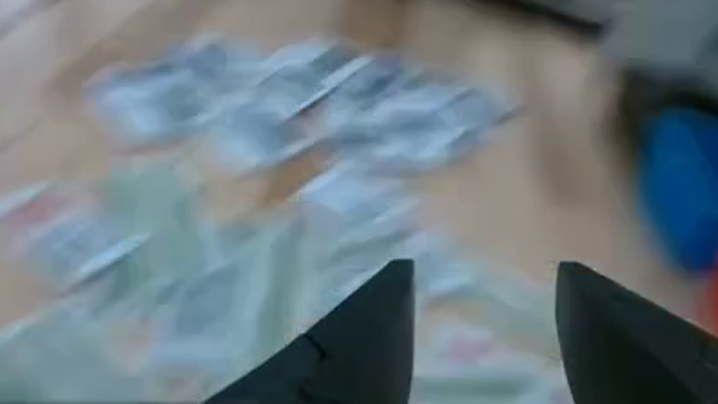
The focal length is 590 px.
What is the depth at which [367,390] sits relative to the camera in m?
0.067

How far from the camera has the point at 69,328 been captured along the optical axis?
23.2 cm

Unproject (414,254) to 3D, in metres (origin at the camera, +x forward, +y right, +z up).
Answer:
(0.306, 0.029, -0.027)

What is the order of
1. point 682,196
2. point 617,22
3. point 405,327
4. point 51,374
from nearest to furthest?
point 405,327, point 51,374, point 682,196, point 617,22

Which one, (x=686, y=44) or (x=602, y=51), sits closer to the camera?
(x=686, y=44)

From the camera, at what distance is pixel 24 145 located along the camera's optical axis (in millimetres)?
304

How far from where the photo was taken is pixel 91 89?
353 millimetres

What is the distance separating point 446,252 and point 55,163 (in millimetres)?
197

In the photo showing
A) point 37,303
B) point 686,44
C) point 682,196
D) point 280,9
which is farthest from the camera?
point 686,44

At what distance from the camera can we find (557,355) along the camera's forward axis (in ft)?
0.899

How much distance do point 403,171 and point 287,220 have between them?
9.2cm

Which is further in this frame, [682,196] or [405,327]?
[682,196]

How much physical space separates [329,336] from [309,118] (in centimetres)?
31.7

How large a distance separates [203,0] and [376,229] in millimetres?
279

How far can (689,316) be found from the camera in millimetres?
319

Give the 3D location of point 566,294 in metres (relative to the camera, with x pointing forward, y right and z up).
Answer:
(0.095, 0.035, -0.015)

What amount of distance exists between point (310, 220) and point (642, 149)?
27.5 centimetres

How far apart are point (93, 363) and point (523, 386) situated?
171 mm

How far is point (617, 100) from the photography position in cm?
49.9

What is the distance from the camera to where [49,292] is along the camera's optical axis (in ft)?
0.794

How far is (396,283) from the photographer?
0.095 meters

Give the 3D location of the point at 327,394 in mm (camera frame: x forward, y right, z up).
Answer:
(62, -3, -20)

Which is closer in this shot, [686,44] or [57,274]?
[57,274]
